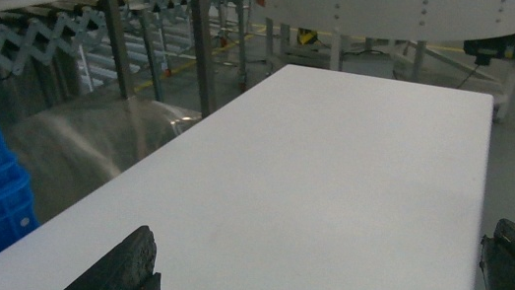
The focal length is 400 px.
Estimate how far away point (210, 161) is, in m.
0.639
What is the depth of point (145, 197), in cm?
55.1
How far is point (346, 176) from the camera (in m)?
0.607
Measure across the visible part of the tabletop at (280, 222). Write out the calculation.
Physical size ≈ 54.7 cm
Endpoints: (48, 222), (481, 222)
Apparent size = 481 − 48 = 433 px
